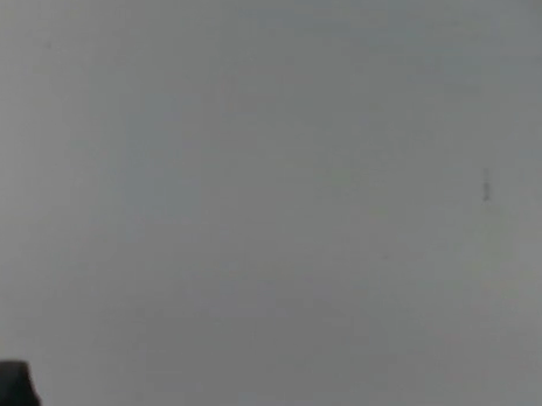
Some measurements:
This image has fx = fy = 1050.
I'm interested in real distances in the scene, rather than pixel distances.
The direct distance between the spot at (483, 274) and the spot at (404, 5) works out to 15.4 centimetres.
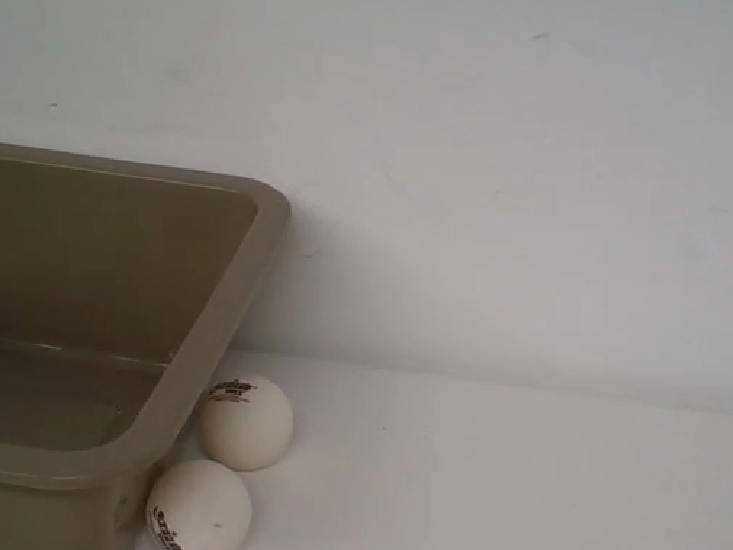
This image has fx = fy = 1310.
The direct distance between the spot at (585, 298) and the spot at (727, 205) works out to 7.8 centimetres.
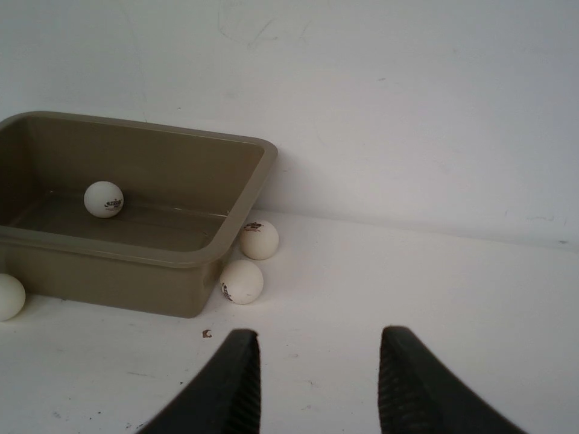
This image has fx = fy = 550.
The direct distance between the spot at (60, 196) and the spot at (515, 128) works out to 52.1 centimetres.
